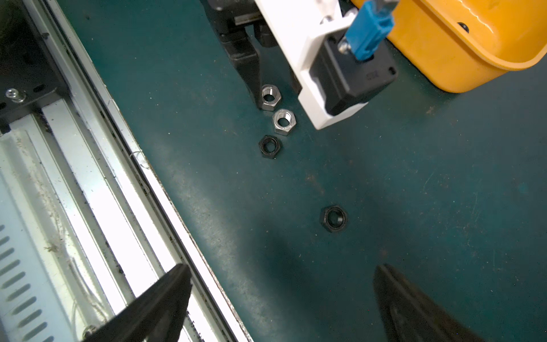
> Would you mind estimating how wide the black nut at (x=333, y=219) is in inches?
about 1.1 inches
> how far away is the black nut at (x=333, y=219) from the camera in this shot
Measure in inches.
about 8.0 inches
